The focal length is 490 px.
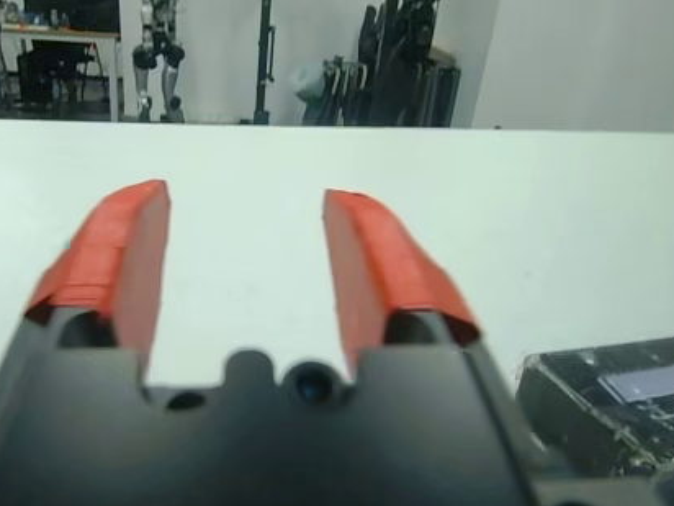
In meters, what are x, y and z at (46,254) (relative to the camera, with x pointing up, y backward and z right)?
(-0.001, -0.263, -0.168)

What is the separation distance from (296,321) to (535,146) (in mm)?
512

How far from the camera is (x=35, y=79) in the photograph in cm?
294.6

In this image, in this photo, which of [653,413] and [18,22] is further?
[18,22]

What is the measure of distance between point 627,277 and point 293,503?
1.090 ft

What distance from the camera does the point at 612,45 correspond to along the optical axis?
2611mm

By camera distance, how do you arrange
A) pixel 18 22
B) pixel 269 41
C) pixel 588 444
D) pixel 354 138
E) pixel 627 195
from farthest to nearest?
pixel 18 22, pixel 269 41, pixel 354 138, pixel 627 195, pixel 588 444

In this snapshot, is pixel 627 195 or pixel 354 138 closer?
pixel 627 195

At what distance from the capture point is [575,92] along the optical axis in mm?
2676

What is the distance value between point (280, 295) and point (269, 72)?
2290 millimetres

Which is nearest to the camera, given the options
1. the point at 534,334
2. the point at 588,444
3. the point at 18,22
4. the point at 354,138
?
the point at 588,444

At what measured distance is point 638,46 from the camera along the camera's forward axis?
2.640 m

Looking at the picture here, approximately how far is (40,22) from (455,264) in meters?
3.371

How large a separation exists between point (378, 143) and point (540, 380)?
448 mm

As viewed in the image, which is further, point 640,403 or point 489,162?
point 489,162

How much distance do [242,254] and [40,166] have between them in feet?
0.823

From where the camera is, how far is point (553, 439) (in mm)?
180

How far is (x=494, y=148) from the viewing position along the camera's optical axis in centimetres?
61.8

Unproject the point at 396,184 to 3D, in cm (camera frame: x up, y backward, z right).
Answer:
(6.1, -45.2, 5.2)

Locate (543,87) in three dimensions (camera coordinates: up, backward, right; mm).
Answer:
(820, -2635, 1008)

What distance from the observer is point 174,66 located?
7.825 feet

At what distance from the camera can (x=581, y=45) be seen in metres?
2.579

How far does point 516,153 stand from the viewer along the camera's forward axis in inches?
23.91
